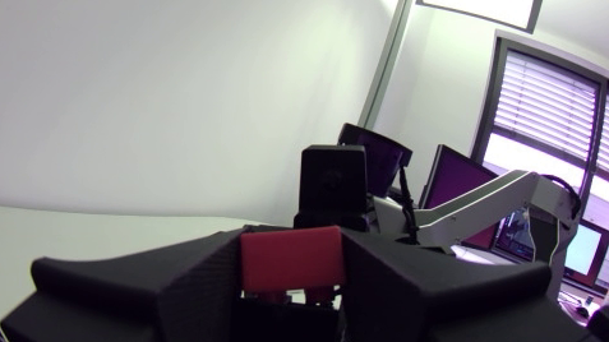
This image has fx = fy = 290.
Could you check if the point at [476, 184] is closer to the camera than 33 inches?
nope
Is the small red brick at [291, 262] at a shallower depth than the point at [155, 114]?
yep
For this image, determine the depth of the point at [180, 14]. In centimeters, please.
approx. 59.2 centimeters
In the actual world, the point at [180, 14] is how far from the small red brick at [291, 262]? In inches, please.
approx. 28.3 inches
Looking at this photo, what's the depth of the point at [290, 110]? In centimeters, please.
approx. 104.5 centimeters
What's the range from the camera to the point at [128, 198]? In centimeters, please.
approx. 65.2 centimeters
